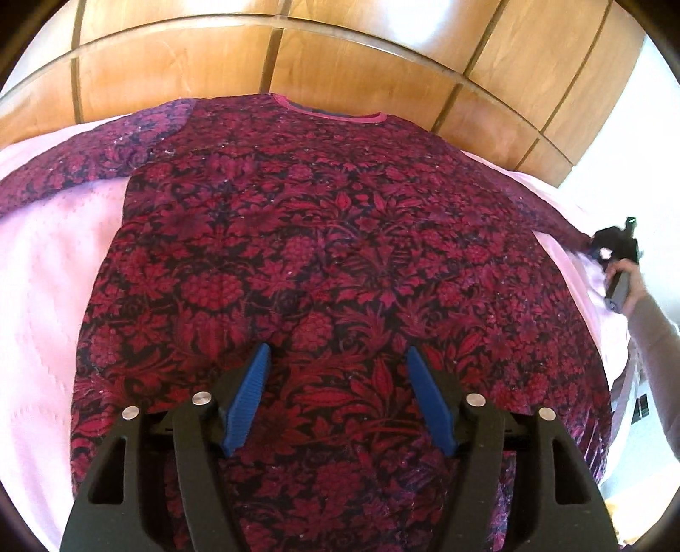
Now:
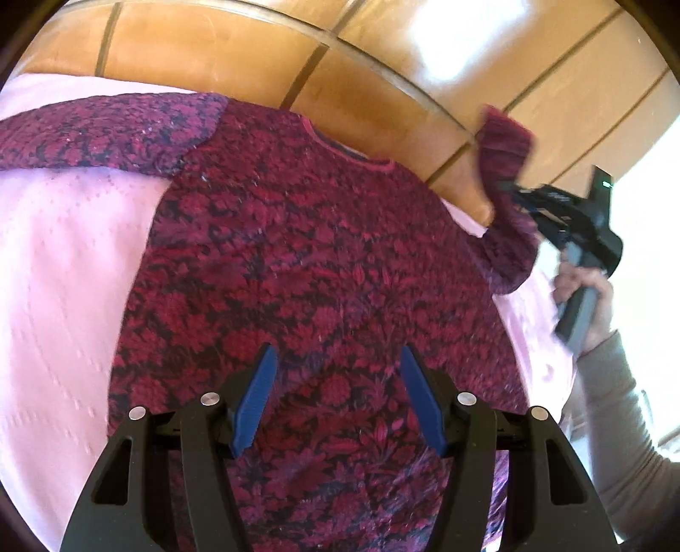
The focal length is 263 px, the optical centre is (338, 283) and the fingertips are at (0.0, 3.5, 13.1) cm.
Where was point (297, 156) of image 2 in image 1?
[270, 124]
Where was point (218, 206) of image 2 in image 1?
[181, 168]
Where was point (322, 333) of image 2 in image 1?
[294, 266]
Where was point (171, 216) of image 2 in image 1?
[137, 188]
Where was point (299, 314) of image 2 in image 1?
[267, 251]
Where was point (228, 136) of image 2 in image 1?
[197, 125]
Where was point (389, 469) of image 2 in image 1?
[401, 427]
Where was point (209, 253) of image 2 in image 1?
[172, 209]
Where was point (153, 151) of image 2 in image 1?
[125, 153]
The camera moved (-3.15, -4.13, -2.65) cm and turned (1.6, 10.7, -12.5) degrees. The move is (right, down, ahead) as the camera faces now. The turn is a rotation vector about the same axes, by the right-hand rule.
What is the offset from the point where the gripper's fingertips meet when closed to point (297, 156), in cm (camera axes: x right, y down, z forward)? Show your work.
Match in image 1: (270, 124)
Lens distortion: too large to triangulate
Estimated depth ≈ 23.5 cm
Right of the camera ≈ -4.1 cm
Down from the camera ≈ -12.4 cm
From the fingertips = (right, down, depth) − fingertips = (-4.1, -12.4, 23.5) − (0.0, 3.5, 13.1) = (-4.1, -15.9, 10.4) cm
Between the fingers? no
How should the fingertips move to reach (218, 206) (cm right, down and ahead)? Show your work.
Match in image 1: (181, 168)
Lens distortion: too large to triangulate
Estimated depth ≈ 14.4 cm
Right of the camera ≈ -7.4 cm
Down from the camera ≈ -4.7 cm
From the fingertips = (right, down, depth) − fingertips = (-7.4, -4.7, 14.4) − (0.0, 3.5, 13.1) = (-7.4, -8.2, 1.3) cm
Between the fingers? no
